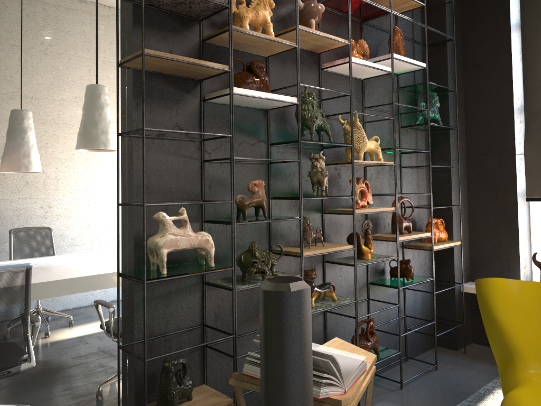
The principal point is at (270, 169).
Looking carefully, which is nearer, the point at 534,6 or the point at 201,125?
the point at 201,125

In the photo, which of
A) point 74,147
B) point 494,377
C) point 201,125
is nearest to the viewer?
point 74,147

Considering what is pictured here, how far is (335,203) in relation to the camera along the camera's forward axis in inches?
131

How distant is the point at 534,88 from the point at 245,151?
2691 mm

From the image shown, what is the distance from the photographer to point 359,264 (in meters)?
3.07

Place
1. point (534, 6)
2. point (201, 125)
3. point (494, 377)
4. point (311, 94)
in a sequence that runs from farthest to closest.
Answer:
point (534, 6) → point (494, 377) → point (311, 94) → point (201, 125)

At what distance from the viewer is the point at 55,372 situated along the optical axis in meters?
2.09

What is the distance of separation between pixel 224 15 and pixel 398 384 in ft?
9.31

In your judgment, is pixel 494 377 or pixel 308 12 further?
pixel 494 377

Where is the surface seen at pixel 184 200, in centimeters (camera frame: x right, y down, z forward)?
(-46, 17, 250)

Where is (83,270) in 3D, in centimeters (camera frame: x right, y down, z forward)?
(-88, 48, 219)

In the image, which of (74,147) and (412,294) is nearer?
(74,147)

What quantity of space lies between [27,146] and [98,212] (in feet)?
1.43

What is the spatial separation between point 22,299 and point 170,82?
1239mm

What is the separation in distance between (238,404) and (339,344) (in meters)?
0.66

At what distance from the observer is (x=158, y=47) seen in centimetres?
243

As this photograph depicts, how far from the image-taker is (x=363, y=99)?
3.61m

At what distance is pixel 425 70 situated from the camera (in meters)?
4.28

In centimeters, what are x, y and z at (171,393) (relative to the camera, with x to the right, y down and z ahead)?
(-46, 104, 217)

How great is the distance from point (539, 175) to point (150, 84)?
3.26 meters

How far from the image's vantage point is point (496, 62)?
13.7ft

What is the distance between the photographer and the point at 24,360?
2005mm

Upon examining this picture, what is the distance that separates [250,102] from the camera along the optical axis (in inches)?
105
